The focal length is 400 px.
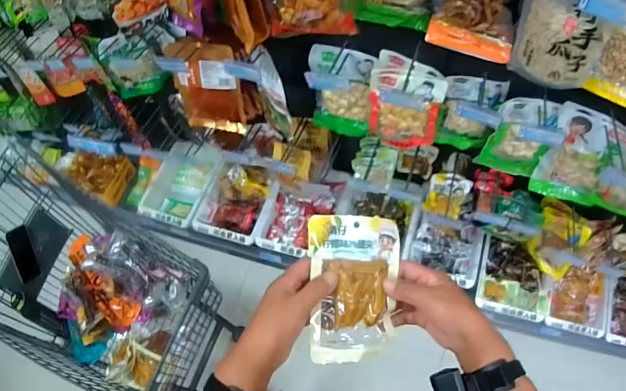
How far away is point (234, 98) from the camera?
988mm

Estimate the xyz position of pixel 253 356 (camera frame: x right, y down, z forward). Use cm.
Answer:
(-6.3, 16.0, 38.1)

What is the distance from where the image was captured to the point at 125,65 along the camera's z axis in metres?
1.02

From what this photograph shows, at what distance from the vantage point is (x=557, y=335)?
111.9cm

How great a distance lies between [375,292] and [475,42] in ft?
1.70

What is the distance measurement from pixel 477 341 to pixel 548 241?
73.5 cm

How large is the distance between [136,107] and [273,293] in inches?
42.66

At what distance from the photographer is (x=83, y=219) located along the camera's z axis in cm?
114.2

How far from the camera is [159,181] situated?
4.815ft

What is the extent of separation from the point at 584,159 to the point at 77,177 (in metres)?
1.79

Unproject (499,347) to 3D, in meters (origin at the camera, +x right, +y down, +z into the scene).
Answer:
(0.200, 0.159, 0.376)

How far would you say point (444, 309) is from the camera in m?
0.41

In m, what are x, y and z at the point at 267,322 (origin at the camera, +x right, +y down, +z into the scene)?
(-0.048, 0.131, 0.403)

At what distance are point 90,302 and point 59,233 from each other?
0.772 ft

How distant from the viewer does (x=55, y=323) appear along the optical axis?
96.7cm

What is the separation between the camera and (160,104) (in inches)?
49.81

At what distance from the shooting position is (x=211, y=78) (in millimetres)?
937
